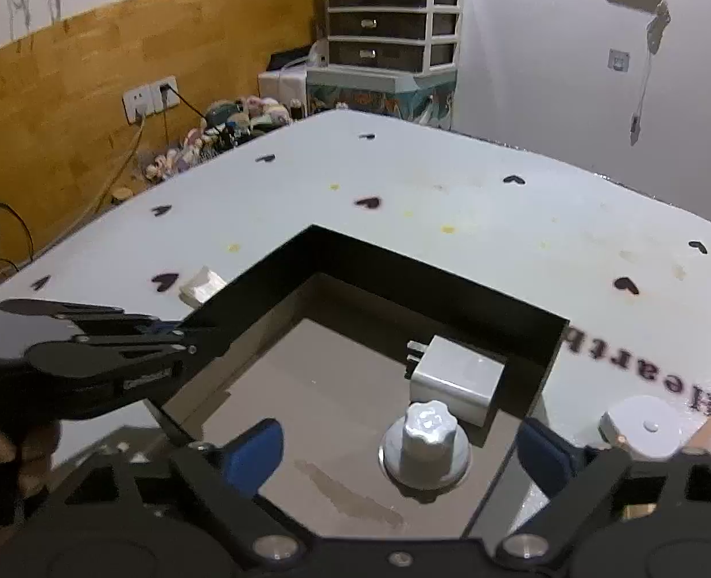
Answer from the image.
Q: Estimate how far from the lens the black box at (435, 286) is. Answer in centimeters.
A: 27.9cm, roughly.
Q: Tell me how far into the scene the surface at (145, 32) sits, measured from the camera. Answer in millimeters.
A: It's roughly 922mm from the lens.
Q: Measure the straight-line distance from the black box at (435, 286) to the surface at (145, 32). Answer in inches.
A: It comes to 45.5in.
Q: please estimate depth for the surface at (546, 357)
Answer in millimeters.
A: Its depth is about 250mm.
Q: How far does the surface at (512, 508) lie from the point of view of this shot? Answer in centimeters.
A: About 21.0cm.
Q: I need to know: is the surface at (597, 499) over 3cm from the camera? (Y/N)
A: Y
